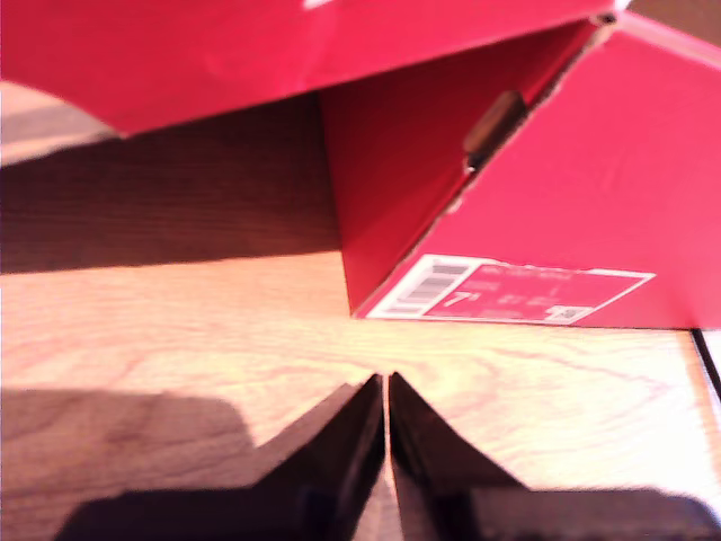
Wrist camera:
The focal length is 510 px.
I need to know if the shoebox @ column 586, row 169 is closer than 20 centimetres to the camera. Yes.
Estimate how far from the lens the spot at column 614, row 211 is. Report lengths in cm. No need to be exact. 13 centimetres.
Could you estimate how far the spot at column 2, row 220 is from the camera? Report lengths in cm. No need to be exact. 14 centimetres.
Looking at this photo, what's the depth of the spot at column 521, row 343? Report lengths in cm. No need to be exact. 21 centimetres.
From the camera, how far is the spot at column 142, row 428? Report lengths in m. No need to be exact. 0.13 metres.
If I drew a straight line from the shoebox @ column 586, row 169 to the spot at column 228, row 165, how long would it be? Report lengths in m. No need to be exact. 0.13 metres.
